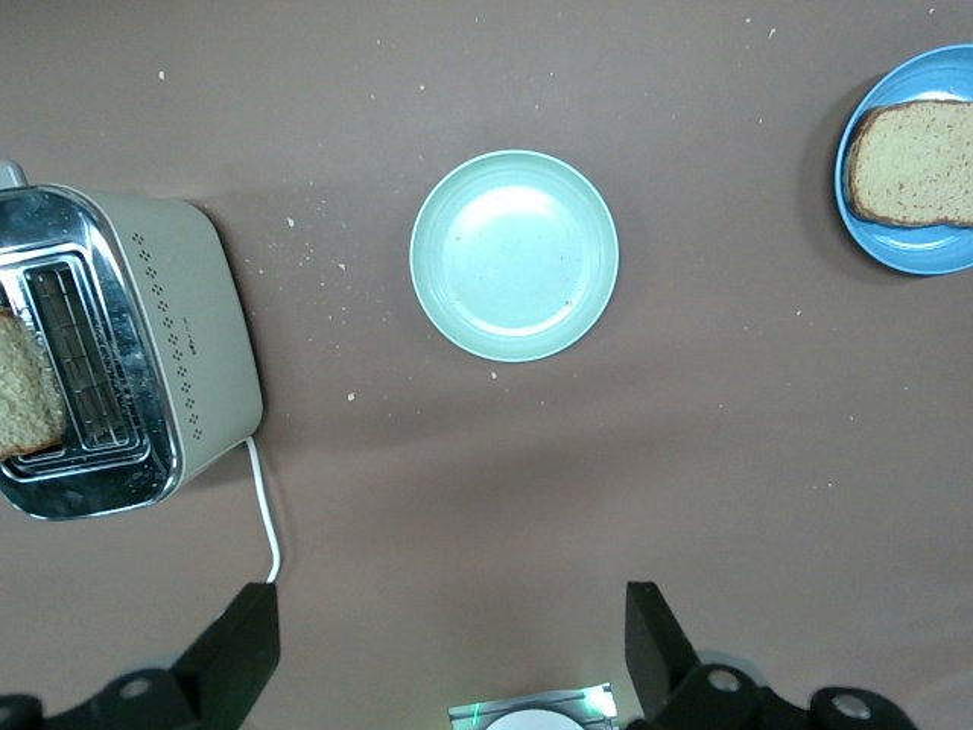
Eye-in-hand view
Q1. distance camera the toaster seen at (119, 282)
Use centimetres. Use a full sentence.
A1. The estimated depth of the toaster from the camera is 41.8 cm.

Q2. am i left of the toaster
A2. No.

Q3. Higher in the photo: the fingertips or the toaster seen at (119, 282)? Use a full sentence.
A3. The toaster seen at (119, 282) is higher in the photo.

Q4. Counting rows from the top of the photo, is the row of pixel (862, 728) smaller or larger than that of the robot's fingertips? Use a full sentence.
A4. The row number is larger for pixel (862, 728).

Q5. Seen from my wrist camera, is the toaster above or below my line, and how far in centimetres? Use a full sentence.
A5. The end-effector-frame vertical offset from the gripper line to the toaster comes out to 10.3 cm up.

